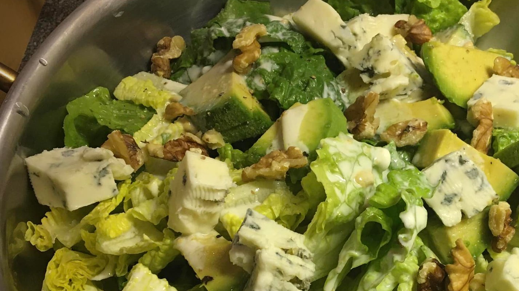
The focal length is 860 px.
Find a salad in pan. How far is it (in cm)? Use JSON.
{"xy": [343, 256], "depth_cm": 33.9}
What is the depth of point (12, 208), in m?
0.35
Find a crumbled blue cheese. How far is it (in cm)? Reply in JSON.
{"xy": [271, 267], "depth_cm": 32.1}
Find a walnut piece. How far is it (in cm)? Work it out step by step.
Pixel: (275, 164)
Opposite edges: (242, 176), (304, 155)
Size in pixels = √((304 − 242)² + (176 − 155)²) = 65 px
Physical size ≈ 2.7 cm
Distance from the camera = focal length × physical size / size in pixels = 860 × 2.7 / 65 = 35.7 cm
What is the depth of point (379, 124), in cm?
39.4
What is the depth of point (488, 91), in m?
0.39
